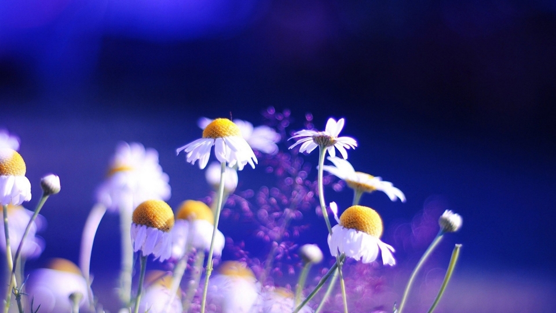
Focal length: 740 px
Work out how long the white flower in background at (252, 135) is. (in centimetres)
~2.0 cm
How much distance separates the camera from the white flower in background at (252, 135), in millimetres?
~186 mm
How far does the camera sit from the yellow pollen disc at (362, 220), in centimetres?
~15.3 cm
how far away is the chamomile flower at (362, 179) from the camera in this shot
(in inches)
~6.7 in
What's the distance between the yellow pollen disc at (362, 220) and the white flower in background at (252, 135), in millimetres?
~45 mm
